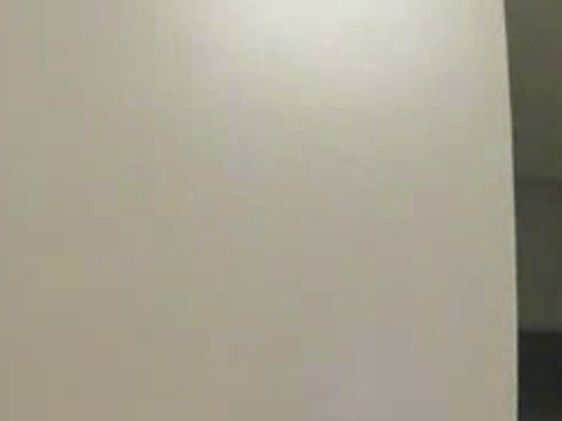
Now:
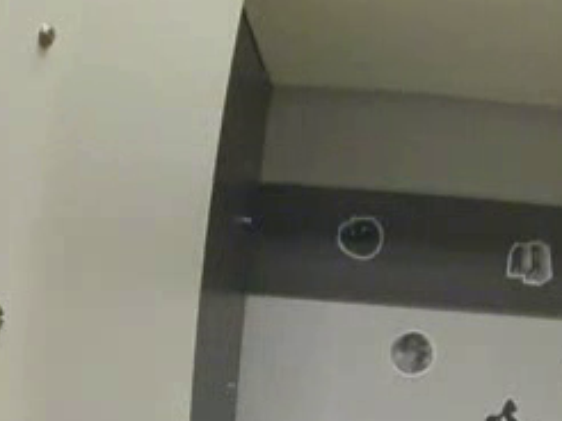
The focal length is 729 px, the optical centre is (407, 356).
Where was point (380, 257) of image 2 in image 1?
out of view
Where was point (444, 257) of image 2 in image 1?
hidden
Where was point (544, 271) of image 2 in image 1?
out of view
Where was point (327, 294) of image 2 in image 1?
out of view
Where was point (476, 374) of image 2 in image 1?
out of view
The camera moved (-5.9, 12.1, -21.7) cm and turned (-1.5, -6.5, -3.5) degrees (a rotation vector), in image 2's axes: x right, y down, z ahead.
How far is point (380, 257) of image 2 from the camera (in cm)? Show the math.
Match in image 1: out of view, so can't triangulate
Estimated depth ≈ 64.1 cm
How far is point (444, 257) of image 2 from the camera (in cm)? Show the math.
Match in image 1: hidden, so can't triangulate
Estimated depth ≈ 64.5 cm
